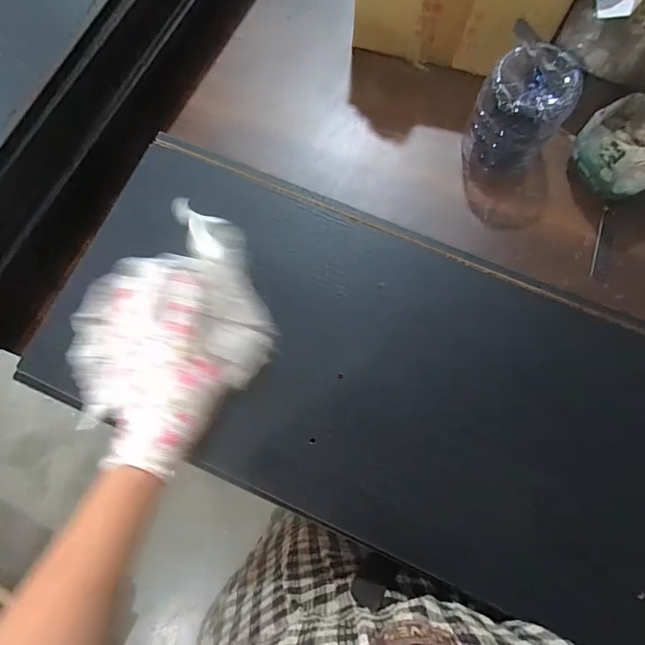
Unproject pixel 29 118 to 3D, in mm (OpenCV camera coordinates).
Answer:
(-294, -204, 414)

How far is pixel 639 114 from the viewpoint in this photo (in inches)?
18.98

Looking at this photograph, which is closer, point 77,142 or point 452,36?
point 77,142

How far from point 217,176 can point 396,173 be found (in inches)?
8.87

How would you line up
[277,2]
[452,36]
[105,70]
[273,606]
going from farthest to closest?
[277,2] > [452,36] > [105,70] > [273,606]

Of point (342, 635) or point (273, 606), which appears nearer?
point (342, 635)

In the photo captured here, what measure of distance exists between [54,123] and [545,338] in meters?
0.547

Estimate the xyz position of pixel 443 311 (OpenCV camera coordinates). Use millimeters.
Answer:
(120, -11, 410)

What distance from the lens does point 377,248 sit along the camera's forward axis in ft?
1.376

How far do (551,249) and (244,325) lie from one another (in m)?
0.383

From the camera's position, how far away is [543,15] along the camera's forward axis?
0.458 metres

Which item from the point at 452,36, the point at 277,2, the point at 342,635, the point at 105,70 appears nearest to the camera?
the point at 342,635

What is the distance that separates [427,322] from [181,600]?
1.197 m

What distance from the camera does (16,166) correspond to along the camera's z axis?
0.418 metres

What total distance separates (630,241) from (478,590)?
1.406 ft

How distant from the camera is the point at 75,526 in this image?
30.3cm

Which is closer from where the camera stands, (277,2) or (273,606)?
(273,606)

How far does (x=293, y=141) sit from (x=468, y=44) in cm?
24.7

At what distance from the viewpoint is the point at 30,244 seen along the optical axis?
46.2 centimetres

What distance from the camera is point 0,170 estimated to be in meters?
0.408

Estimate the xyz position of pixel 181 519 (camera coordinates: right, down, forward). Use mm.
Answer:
(-419, 586, 1228)

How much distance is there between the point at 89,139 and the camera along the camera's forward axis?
0.468 metres

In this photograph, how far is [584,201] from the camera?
51.2cm
